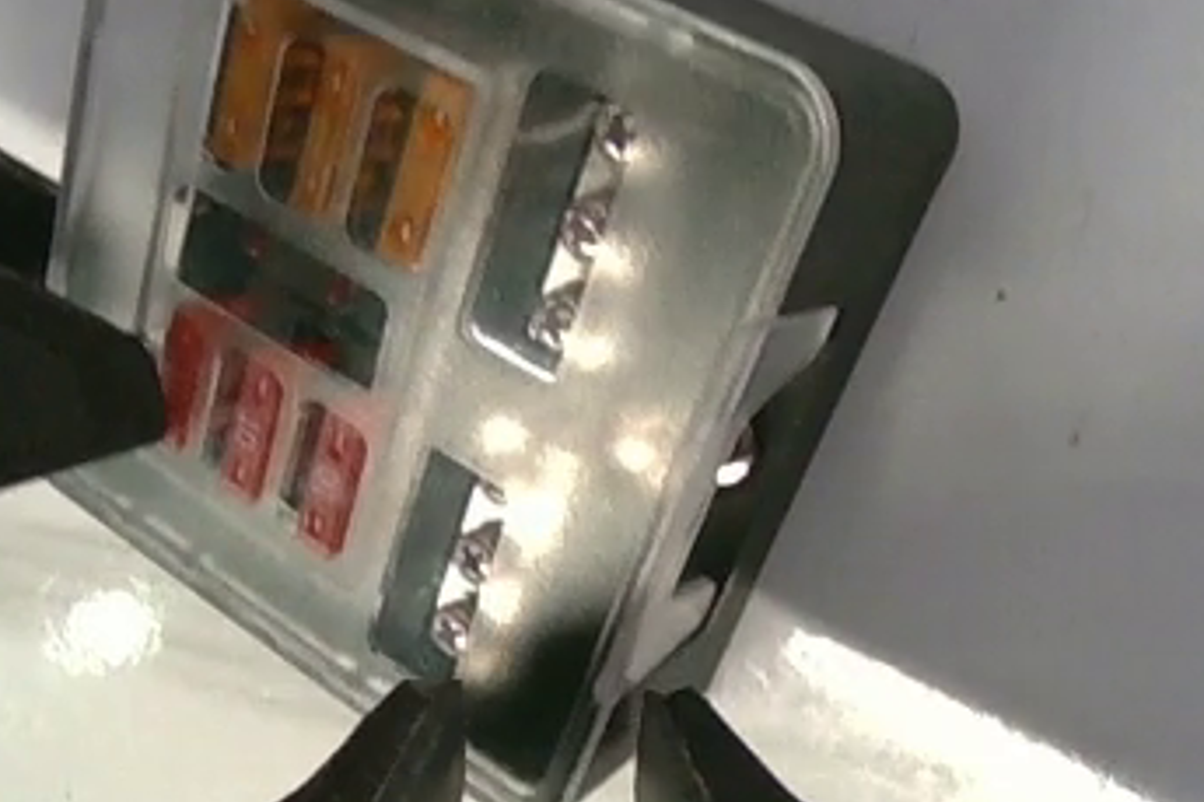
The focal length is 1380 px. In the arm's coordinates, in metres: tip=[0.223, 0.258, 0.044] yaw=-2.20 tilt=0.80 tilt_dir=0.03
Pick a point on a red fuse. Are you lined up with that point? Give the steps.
Red fuse: at (341, 453)
Spot straight below the gripper: (521, 715)
Offset right in the picture ≈ -0.020 m
Offset up in the picture ≈ 0.027 m
Picture right, in the arm's axes = (cos(yaw), sin(yaw)) = (cos(-2.20), sin(-2.20)) = (-0.589, -0.808)
Picture up, in the arm's axes = (-sin(yaw), cos(yaw)) = (0.808, -0.589)
Move = offset right · picture right + offset up · picture up = -0.020 · (-0.589, -0.808) + 0.027 · (0.808, -0.589) = (0.034, 0.000) m
Target = tip + move = (0.223, 0.258) + (0.034, 0.000) = (0.257, 0.258) m
Distance to move = √(0.034² + 0.000²) = 0.034 m
Lined up (within 0.02 m)? 0.034 ≥ 0.02, so no
